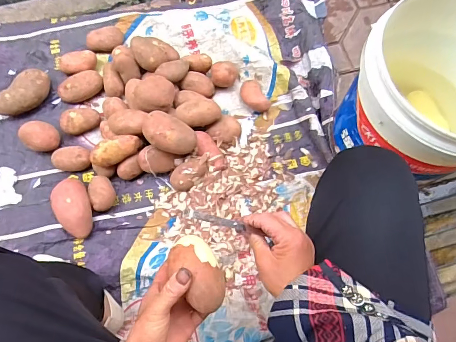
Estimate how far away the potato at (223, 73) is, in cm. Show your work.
Edges: (210, 74), (239, 74)
True size ~ 7.8 cm
Size in the image = 239 - 210 = 29 px
Focal length ~ 350 px
Distance from the camera = focal length * true size / size in the image = 350 * 7.8 / 29 = 94.1 cm
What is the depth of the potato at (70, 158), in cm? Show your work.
Edges: (50, 158), (90, 159)
True size ~ 9.6 cm
Size in the image = sqrt((90 - 50)**2 + (159 - 158)**2) = 40 px
Distance from the camera = focal length * true size / size in the image = 350 * 9.6 / 40 = 84.0 cm
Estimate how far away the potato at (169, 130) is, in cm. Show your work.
Edges: (143, 121), (195, 147)
True size ~ 13.4 cm
Size in the image = sqrt((195 - 143)**2 + (147 - 121)**2) = 58 px
Distance from the camera = focal length * true size / size in the image = 350 * 13.4 / 58 = 80.9 cm
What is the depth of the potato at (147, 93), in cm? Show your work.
Edges: (125, 93), (175, 93)
True size ~ 12.1 cm
Size in the image = 175 - 125 = 50 px
Distance from the camera = focal length * true size / size in the image = 350 * 12.1 / 50 = 84.7 cm
